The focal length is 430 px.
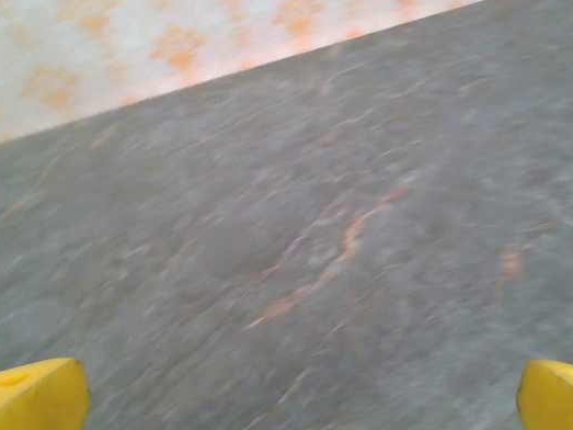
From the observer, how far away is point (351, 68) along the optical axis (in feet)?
1.57

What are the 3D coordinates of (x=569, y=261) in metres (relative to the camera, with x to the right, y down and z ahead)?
(0.195, 0.032, 0.289)

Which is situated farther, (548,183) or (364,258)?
(548,183)

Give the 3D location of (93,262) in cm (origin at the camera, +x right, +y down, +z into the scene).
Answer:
(-15.4, 3.8, 34.6)

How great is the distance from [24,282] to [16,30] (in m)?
0.25

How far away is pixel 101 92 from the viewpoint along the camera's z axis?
1.597 ft

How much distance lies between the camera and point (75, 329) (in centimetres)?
30.8

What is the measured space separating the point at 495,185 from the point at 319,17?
0.30 metres

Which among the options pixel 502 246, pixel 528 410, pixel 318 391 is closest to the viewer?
pixel 528 410

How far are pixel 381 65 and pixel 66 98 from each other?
35.0 centimetres

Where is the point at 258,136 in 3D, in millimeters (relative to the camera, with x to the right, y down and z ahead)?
(-28, -76, 423)

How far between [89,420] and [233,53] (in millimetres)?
401

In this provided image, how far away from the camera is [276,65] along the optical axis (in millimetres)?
506

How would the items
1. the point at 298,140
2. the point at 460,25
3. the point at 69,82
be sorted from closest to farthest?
the point at 298,140 < the point at 69,82 < the point at 460,25

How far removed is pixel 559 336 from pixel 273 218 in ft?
0.70

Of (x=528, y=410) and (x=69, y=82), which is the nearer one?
(x=528, y=410)

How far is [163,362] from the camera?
0.925ft

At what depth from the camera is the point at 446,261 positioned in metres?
0.30

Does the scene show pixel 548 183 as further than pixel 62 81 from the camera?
No

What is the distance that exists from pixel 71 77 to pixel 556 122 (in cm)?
48.5

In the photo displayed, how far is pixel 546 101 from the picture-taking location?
401mm

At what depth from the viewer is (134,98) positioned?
502mm

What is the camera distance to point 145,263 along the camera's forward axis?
1.110 ft
